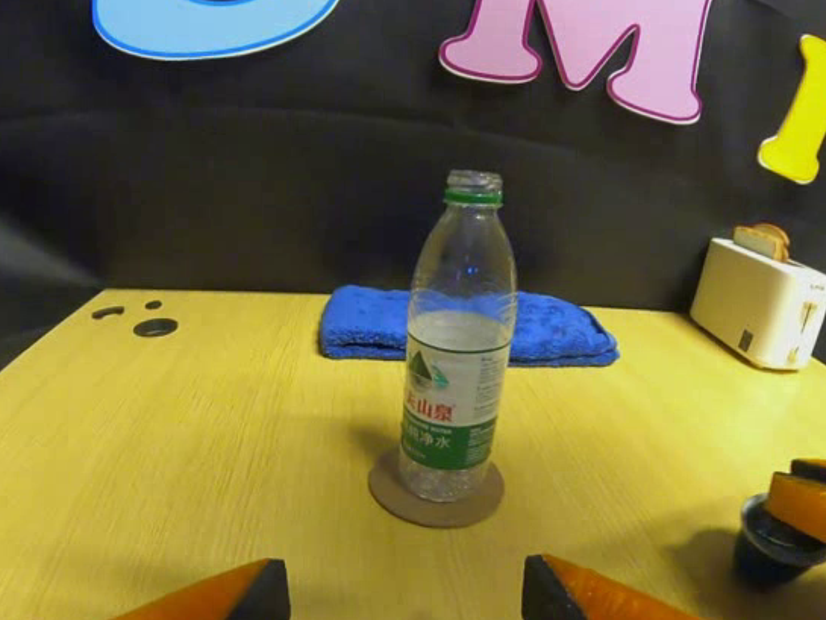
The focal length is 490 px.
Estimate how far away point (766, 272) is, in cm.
52.1
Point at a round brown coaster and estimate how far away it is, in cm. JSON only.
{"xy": [431, 514], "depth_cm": 29.4}
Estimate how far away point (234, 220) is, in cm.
54.5
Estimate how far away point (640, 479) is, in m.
0.341
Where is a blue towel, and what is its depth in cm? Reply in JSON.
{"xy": [364, 320], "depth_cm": 51.5}
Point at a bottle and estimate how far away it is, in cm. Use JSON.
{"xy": [464, 272], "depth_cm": 23.3}
